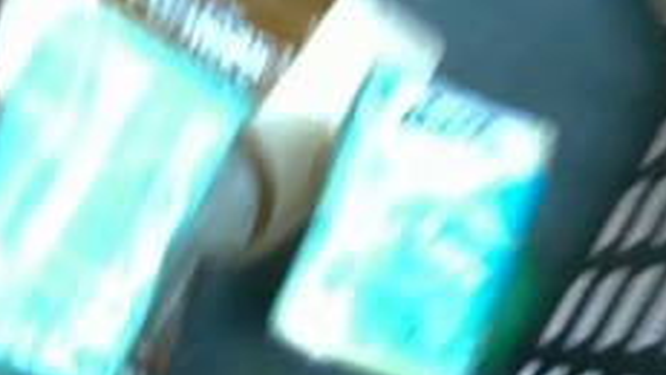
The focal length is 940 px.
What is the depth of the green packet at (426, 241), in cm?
24.4
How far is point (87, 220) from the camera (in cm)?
30.4
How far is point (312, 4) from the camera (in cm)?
33.3
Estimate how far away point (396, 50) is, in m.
0.344
